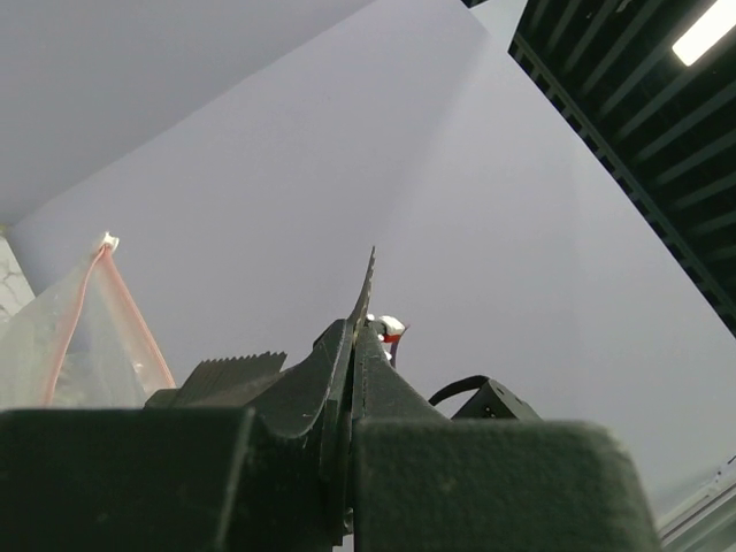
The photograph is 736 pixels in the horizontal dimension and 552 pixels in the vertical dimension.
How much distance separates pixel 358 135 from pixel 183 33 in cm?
31.7

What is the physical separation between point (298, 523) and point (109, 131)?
2.892 ft

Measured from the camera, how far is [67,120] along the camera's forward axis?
2.300 ft

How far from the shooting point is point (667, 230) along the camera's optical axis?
296.6cm

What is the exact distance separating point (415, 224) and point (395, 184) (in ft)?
0.269

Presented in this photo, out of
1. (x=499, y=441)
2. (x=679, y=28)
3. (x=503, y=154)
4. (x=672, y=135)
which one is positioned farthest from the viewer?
(x=672, y=135)

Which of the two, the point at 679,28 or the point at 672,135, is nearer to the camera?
the point at 679,28

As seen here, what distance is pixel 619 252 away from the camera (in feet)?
2.441

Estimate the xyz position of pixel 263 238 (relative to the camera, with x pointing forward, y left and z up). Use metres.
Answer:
(0.796, 0.189, 0.076)

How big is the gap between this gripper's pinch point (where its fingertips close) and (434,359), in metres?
0.606

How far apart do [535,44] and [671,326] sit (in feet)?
9.739

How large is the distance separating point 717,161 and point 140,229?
3.098 metres

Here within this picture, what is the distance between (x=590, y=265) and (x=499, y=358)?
0.715 ft

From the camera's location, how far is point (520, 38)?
308.8 cm

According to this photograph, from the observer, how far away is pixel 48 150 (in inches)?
28.63

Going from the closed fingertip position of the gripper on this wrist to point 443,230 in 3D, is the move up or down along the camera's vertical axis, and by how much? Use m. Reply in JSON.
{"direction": "up", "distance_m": 0.106}

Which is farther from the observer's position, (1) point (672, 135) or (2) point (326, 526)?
(1) point (672, 135)

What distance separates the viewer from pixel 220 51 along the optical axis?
29.91 inches

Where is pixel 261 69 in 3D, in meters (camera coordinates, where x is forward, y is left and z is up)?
(0.847, 0.207, 0.401)

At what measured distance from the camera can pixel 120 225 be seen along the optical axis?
2.661 ft

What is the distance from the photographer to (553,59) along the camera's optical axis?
304.4cm

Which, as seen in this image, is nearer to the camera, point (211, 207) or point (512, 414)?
point (512, 414)

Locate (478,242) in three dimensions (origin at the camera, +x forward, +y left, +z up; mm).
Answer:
(762, -182, 67)

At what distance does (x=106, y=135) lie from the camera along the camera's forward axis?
2.526ft

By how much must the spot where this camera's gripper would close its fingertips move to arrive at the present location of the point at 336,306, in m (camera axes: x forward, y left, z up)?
(0.617, 0.053, -0.024)

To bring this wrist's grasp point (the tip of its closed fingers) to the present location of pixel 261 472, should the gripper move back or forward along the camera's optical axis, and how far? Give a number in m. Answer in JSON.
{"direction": "back", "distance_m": 0.107}

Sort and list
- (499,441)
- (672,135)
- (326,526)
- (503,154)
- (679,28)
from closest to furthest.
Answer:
(499,441) < (326,526) < (503,154) < (679,28) < (672,135)
